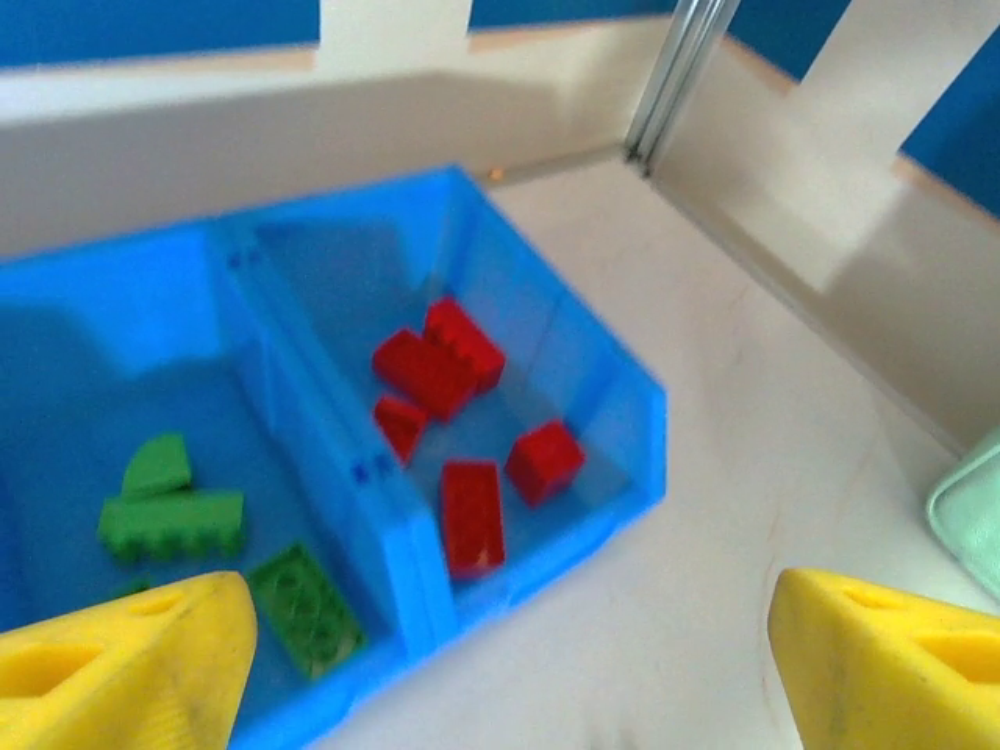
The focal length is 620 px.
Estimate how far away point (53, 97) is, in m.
0.349
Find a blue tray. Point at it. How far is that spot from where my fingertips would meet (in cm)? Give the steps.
Where the fingertips would meet: pixel (511, 602), depth ≈ 9.4 cm
Blue tray: pixel (227, 332), depth ≈ 35.8 cm
Ahead = object depth − fingertip depth = 35.8 − 9.4 = 26.4 cm
Right of the fingertips ≈ -16.1 cm
Down from the fingertips ≈ -5.9 cm
Total distance = √(ahead² + right² + down²) = √(26.4² + (-16.1)² + (-5.9)²) = 31.5 cm
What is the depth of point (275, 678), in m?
0.290
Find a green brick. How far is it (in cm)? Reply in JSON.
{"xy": [307, 610], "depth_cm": 29.6}
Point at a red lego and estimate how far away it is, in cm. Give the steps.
Pixel: (547, 460)
Opposite edges: (512, 482), (574, 440)
Size in pixels = √((574 − 512)² + (482 − 440)²) = 75 px
Physical size ≈ 4.7 cm
Depth = focal length × physical size / size in pixels = 620 × 4.7 / 75 = 38.9 cm
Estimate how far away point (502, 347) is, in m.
0.410
